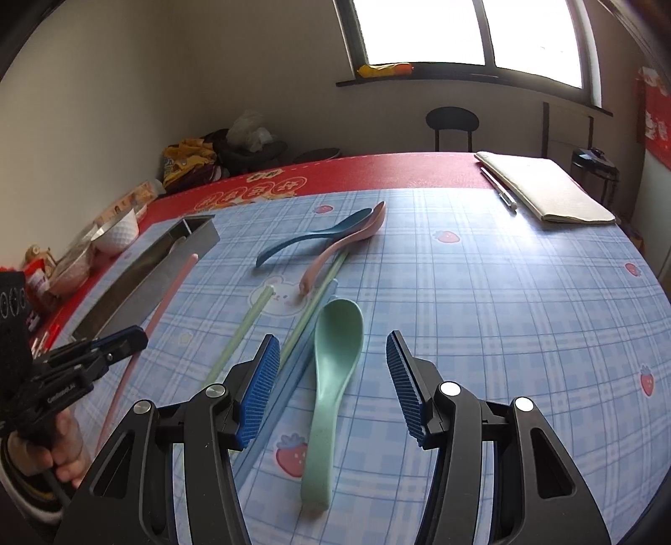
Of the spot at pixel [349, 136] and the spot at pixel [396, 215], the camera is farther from the spot at pixel [349, 136].
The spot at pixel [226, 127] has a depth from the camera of 47.1 inches.
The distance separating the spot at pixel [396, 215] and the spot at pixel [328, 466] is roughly 11.2 inches.
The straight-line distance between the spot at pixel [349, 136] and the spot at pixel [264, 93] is 19.8 inches.
